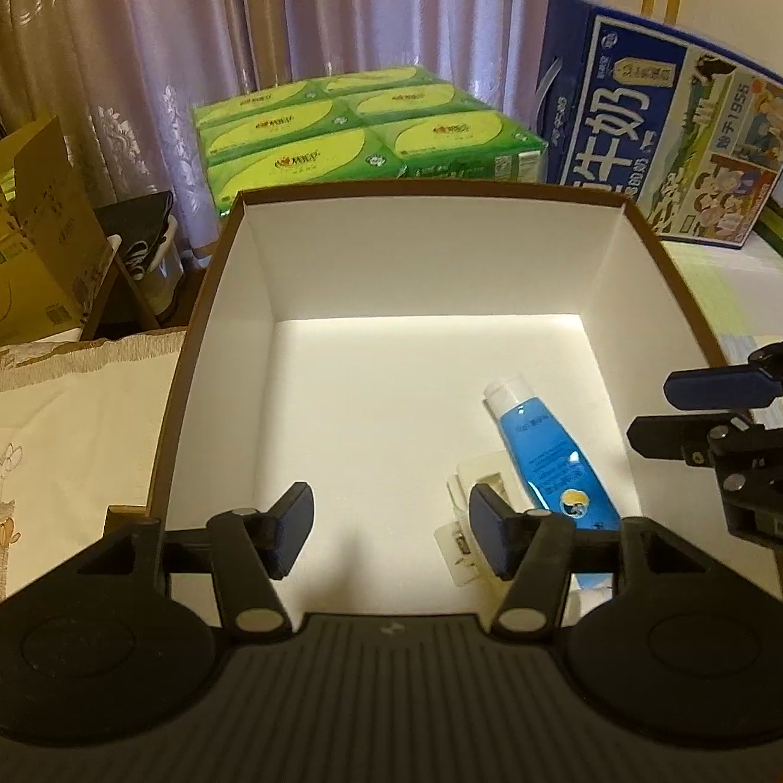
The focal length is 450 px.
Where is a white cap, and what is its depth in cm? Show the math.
Pixel: (501, 395)
Edges: (487, 405), (526, 381)
Size in pixels = √((526 - 487)² + (405 - 381)²) = 46 px
Real size ≈ 2.8 cm
Distance from the camera = focal length × real size / size in pixels = 450 × 2.8 / 46 = 27.4 cm
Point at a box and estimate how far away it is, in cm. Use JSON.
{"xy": [648, 112], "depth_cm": 28.1}
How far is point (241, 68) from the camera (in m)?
0.971
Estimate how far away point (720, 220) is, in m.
0.373
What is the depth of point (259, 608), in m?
0.063
